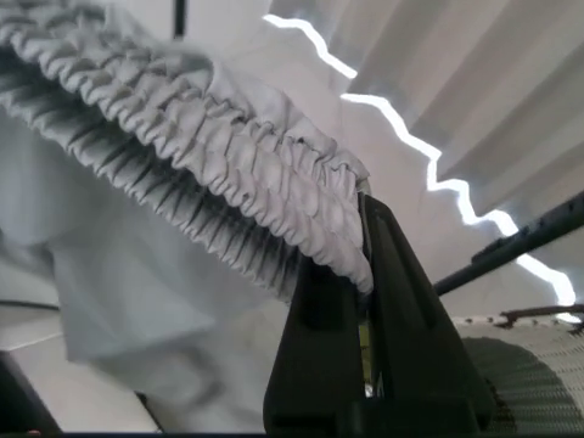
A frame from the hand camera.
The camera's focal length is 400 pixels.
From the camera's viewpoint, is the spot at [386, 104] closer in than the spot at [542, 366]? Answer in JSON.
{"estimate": false}
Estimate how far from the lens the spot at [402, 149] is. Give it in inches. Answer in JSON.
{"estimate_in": 52.3}
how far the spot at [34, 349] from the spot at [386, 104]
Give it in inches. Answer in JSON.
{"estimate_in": 47.5}
